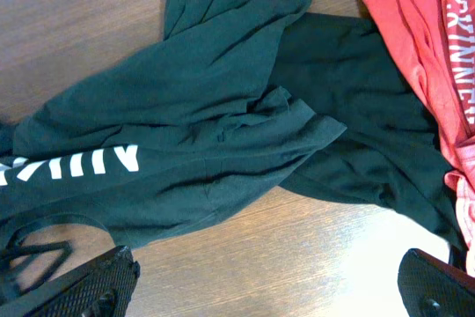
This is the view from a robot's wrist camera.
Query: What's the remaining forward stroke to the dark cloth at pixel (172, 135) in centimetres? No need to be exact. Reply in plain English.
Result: The dark cloth at pixel (172, 135) lies ahead of the gripper tips, along the gripper axis, by 31 centimeters.
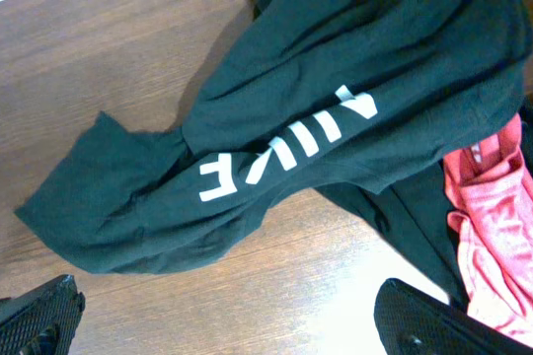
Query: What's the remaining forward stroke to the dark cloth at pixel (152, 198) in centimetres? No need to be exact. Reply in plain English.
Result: The dark cloth at pixel (152, 198) lies ahead of the gripper tips, along the gripper axis, by 29 centimeters.
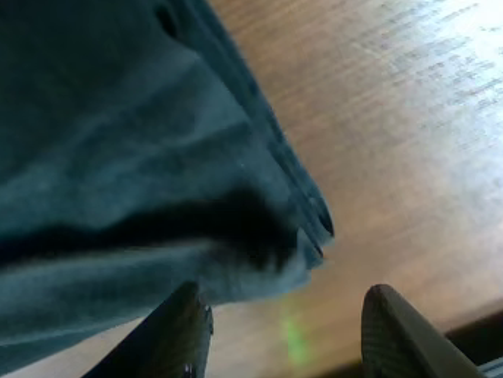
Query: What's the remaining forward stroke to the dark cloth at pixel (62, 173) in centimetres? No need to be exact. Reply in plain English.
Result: The dark cloth at pixel (62, 173) lies ahead of the gripper tips, along the gripper axis, by 3 centimeters.
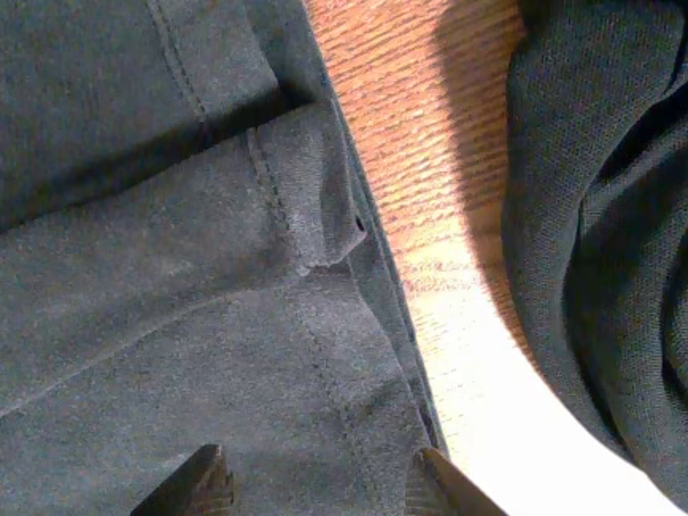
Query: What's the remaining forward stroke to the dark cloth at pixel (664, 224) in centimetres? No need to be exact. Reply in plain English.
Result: The dark cloth at pixel (664, 224) lies ahead of the gripper tips, along the gripper axis, by 5 centimeters.
